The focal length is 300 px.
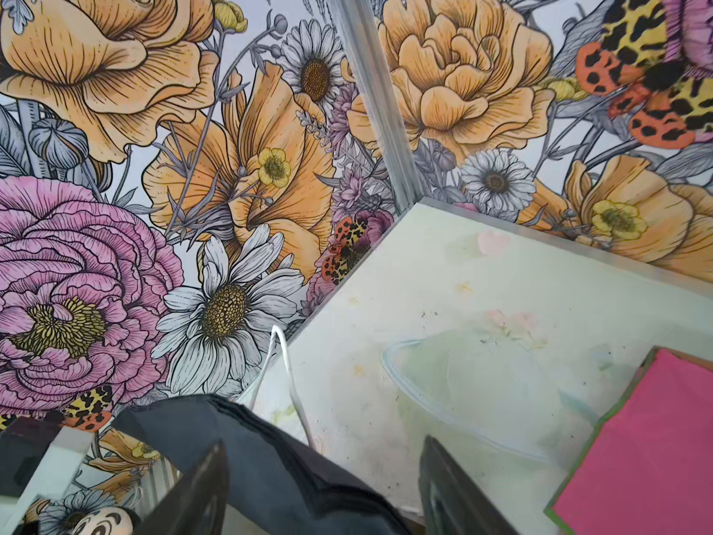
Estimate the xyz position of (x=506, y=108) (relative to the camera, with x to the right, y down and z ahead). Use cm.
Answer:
(19.5, -19.6, 43.0)

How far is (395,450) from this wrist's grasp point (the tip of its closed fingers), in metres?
0.361

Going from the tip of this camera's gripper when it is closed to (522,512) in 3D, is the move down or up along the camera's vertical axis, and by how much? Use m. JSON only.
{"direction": "down", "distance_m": 0.190}

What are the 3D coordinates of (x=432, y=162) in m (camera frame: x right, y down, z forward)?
(0.139, -0.185, 0.597)

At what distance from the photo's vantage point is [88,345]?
1.266 feet

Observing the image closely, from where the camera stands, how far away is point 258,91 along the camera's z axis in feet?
1.374

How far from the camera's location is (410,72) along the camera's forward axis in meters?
0.489

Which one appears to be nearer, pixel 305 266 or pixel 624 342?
pixel 624 342

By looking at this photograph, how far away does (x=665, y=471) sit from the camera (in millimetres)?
282

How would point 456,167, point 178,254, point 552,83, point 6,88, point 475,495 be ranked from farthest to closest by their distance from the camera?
1. point 456,167
2. point 178,254
3. point 552,83
4. point 6,88
5. point 475,495

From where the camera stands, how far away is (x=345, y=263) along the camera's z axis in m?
0.658

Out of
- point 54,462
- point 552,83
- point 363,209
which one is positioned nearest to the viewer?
point 54,462

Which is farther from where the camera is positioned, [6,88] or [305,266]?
[305,266]

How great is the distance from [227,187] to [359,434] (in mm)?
392

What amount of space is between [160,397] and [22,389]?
0.182 metres

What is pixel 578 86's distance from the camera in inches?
14.16

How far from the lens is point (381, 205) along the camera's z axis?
663 mm

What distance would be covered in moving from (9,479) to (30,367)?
1.035 ft

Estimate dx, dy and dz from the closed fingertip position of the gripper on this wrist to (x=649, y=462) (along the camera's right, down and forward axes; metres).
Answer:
(0.265, 0.105, 0.194)

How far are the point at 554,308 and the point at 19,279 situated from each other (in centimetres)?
68.4

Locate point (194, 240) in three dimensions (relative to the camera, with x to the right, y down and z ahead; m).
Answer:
(-0.249, -0.038, 0.432)

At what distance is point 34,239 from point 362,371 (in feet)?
1.520

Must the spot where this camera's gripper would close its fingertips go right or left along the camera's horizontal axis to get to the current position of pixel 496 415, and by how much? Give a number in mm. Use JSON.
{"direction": "right", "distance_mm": 182}

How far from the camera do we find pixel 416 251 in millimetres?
584

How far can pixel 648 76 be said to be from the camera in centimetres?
31.9

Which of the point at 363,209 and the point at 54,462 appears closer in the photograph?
the point at 54,462
